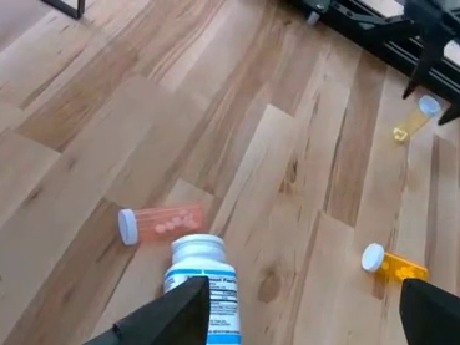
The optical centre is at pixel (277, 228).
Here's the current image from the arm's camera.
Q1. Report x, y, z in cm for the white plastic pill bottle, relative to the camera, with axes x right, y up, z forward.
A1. -5.6, -1.6, 28.8

